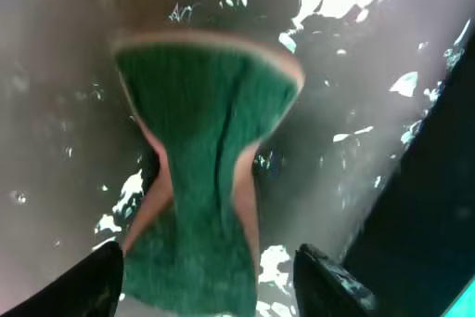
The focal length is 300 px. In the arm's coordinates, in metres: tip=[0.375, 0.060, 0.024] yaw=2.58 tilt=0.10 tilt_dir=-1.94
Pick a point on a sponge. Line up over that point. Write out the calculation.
Sponge: at (212, 93)
Going straight down, the gripper lands at: (206, 257)
Error right in the image: about 0.001 m
Error up in the image: about 0.050 m
Image right, in the arm's axes = (cos(yaw), sin(yaw)) = (cos(2.58), sin(2.58)) = (-0.846, 0.533)
Image up, in the arm's axes = (-sin(yaw), cos(yaw)) = (-0.533, -0.846)
Move = error right * image right + error up * image up = 0.001 * (-0.846, 0.533) + 0.050 * (-0.533, -0.846) = (-0.027, -0.042) m
New position = tip + move = (0.375, 0.060) + (-0.027, -0.042) = (0.348, 0.018) m
Length of the move = sqrt((-0.027)^2 + (-0.042)^2) = 0.050 m
Already lined up (within 0.02 m)? 0.050 >= 0.02, so no
